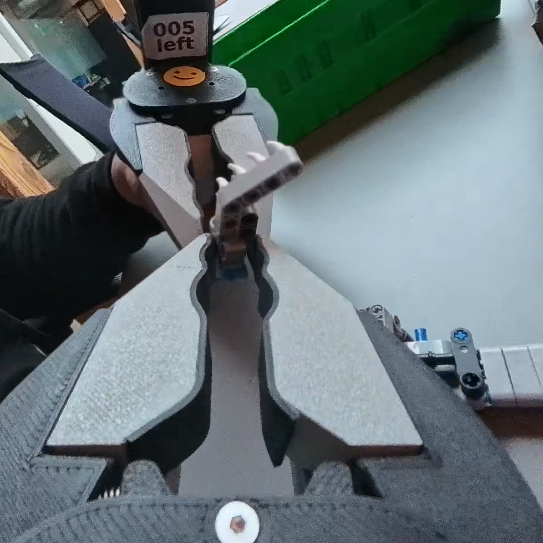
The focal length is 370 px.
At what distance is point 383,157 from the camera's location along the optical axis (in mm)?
311

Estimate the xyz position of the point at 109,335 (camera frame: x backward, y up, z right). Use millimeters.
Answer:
(-83, -15, -39)

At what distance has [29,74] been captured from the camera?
3.623 ft

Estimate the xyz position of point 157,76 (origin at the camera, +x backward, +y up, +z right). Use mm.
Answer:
(-221, 121, -72)

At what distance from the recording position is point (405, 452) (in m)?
0.066

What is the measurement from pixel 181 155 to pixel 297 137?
25.0 cm

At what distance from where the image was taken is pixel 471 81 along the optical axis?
1.103 feet

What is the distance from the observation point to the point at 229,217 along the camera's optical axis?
0.131m

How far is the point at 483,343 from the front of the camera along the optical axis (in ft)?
0.561

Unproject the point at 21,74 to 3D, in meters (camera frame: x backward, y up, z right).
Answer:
(-1.059, 0.607, -0.778)

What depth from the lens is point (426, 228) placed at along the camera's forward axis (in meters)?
0.235

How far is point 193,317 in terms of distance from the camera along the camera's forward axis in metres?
0.092

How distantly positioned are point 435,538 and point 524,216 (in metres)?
0.204

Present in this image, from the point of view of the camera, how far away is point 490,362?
0.488 ft
